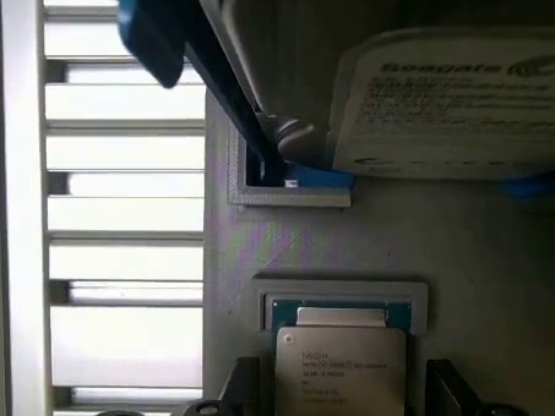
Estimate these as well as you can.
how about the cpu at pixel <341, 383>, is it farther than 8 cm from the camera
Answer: Yep
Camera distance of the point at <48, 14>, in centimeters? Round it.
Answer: 18
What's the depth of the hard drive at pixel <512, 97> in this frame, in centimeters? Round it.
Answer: 6
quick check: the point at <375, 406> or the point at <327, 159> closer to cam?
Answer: point at <327, 159>
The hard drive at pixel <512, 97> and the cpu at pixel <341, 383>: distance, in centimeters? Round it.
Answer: 11
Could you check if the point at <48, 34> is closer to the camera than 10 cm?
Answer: Nope
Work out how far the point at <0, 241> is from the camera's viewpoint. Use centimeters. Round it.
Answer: 18
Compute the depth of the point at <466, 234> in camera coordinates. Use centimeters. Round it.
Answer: 16
